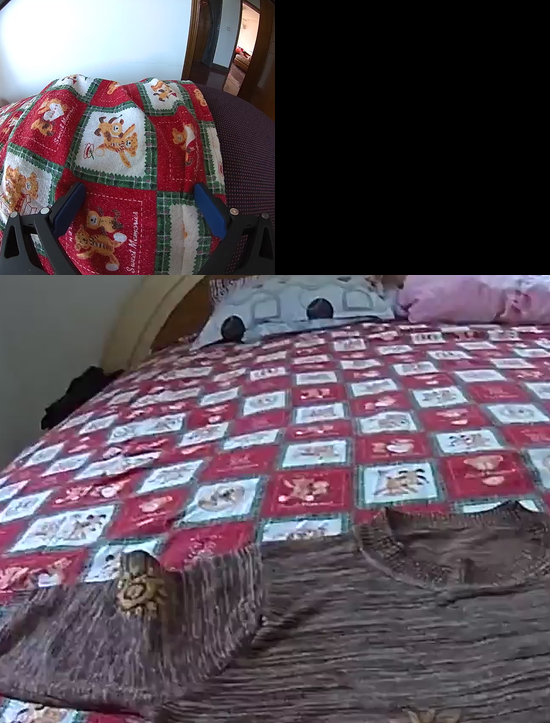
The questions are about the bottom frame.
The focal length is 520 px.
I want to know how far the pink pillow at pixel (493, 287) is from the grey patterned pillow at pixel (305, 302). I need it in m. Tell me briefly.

That's roughly 0.55 m.

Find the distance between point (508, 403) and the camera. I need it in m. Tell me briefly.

Maybe 0.72 m.

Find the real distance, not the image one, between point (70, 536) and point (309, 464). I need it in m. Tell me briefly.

Estimated: 0.30 m.

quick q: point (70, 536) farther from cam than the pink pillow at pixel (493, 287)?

nope

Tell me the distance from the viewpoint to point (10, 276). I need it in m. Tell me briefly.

Its depth is about 1.86 m.

